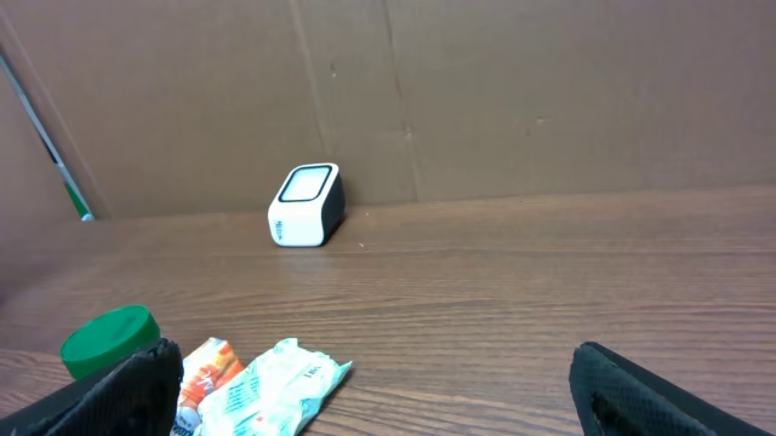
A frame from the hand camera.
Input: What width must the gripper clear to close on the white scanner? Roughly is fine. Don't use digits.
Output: one hundred thirteen millimetres
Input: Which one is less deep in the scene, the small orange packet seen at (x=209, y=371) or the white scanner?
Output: the small orange packet
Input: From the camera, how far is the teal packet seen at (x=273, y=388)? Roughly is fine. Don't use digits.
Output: three hundred ten millimetres
